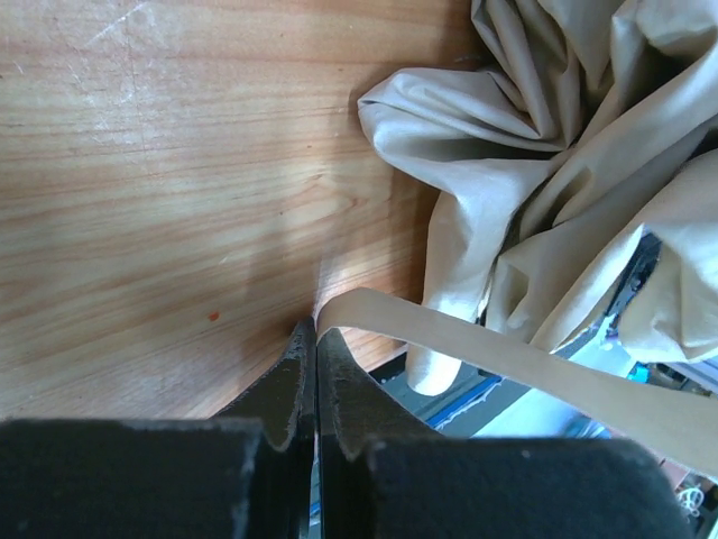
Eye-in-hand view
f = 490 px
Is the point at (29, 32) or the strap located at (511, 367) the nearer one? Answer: the point at (29, 32)
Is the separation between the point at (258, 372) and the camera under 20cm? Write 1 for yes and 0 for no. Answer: 1
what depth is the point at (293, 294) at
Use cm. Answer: 13.9cm
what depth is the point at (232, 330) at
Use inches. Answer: 5.1in
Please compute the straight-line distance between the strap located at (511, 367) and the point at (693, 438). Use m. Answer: 0.039m
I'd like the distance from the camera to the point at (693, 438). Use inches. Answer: 4.3in
